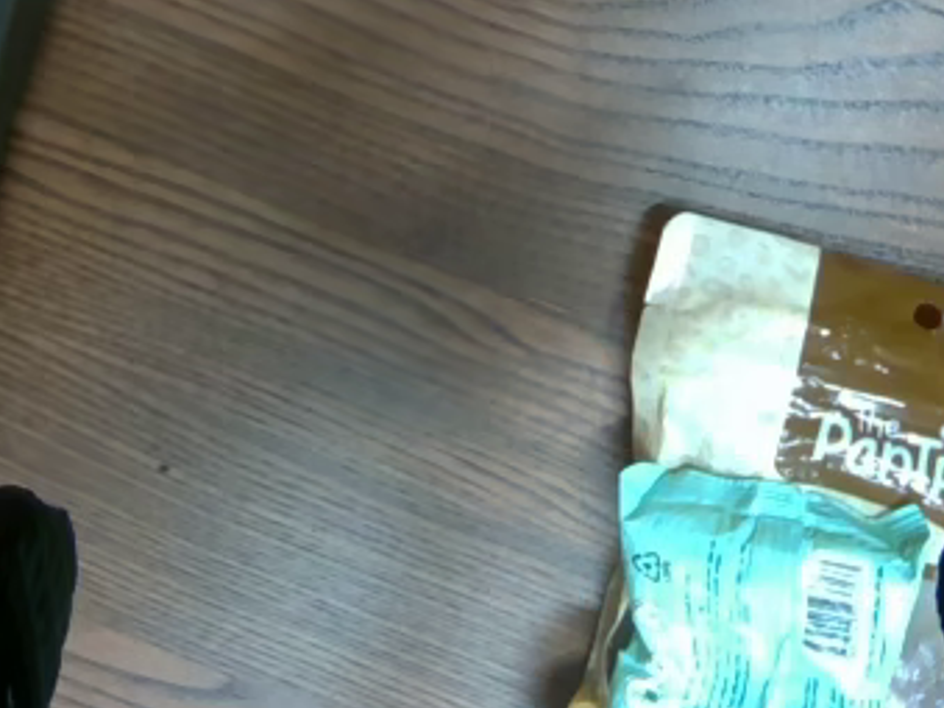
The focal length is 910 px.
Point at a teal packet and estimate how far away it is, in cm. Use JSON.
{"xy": [772, 578], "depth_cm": 23.6}
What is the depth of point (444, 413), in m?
0.285
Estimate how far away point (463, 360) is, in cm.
28.2
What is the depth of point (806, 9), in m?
0.257
